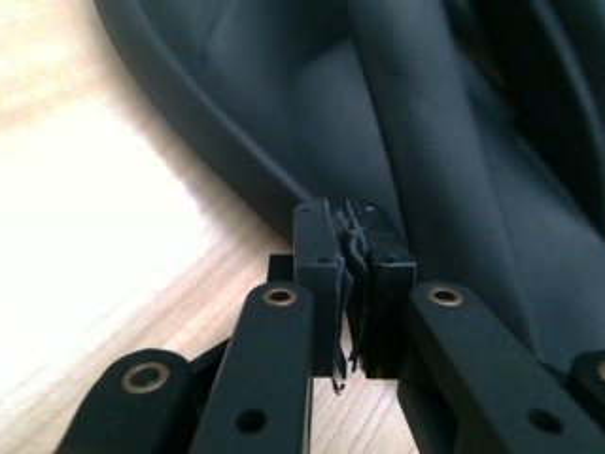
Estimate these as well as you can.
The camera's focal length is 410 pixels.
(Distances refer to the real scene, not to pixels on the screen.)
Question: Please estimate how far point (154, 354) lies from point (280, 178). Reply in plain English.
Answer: Around 0.056 m.

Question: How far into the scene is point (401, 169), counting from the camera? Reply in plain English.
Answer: Estimated at 0.111 m.

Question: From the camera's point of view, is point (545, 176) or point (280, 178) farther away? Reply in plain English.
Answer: point (545, 176)

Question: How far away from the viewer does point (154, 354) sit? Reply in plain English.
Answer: Approximately 0.064 m.

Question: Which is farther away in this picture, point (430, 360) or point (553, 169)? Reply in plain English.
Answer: The farther one is point (553, 169).

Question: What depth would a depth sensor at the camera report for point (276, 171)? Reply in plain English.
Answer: 0.107 m, roughly.

